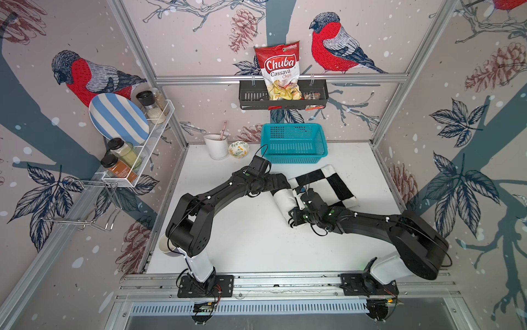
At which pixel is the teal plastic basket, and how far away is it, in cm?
(289, 143), 123.2 cm
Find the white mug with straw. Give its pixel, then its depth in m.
(216, 143), 1.062 m
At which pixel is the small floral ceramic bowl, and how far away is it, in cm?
(239, 150), 119.0 cm
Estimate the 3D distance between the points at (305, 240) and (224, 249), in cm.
34.9
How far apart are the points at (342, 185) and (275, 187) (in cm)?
38.9
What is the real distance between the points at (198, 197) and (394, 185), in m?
1.044
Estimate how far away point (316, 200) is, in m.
0.691
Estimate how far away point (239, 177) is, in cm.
66.0
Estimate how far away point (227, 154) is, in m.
1.141
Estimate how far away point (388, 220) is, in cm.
50.3
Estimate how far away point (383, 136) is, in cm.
120.3
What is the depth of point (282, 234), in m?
0.878
